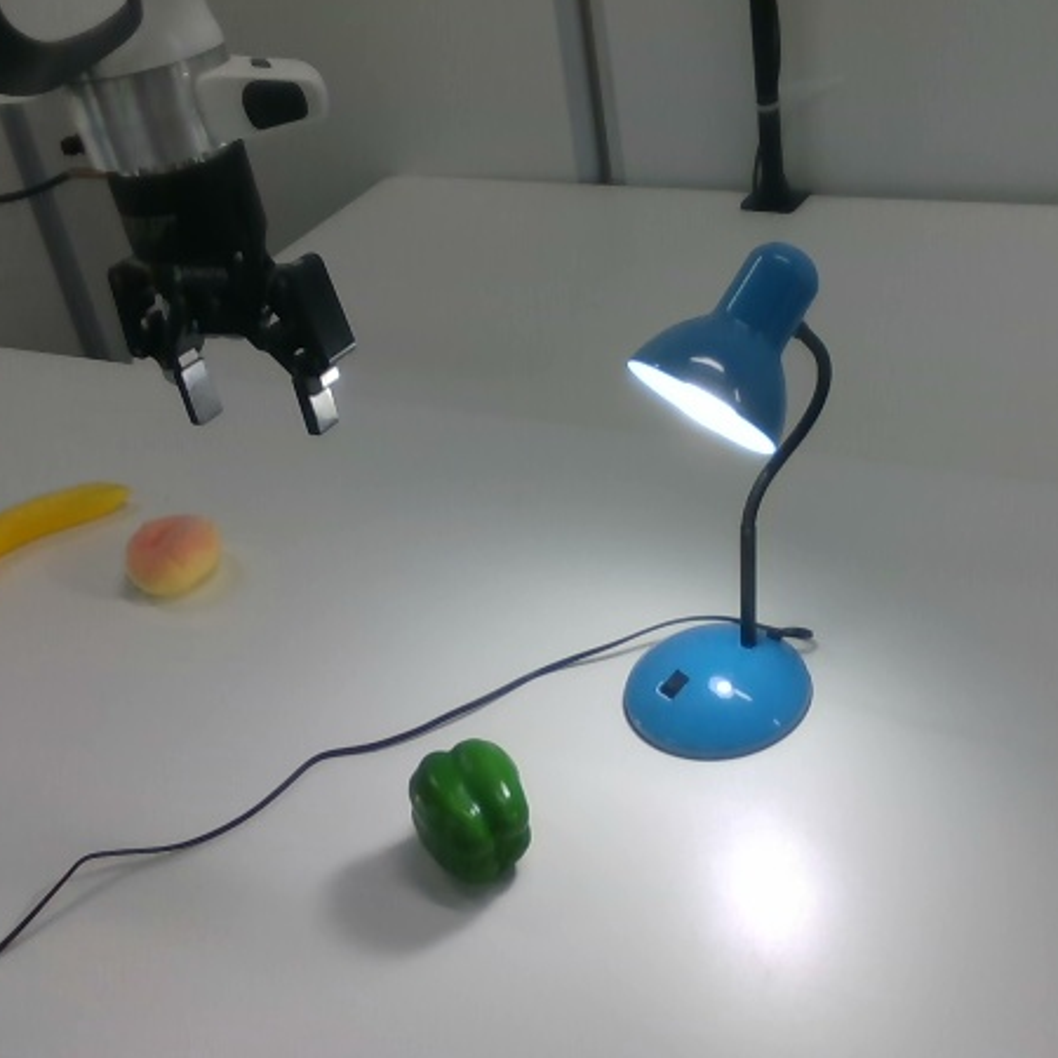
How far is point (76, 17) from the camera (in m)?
0.650
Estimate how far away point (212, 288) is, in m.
0.798
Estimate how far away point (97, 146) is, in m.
0.737
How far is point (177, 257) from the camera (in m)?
0.765
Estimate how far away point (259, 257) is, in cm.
78.7
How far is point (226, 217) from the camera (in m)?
0.765
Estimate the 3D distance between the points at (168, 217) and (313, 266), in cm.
7.9
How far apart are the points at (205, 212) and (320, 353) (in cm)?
9.5
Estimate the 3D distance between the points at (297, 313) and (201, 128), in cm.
10.8
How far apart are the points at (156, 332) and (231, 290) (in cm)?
9.9
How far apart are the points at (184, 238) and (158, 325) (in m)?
0.119
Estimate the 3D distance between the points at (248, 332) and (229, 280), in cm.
3.0
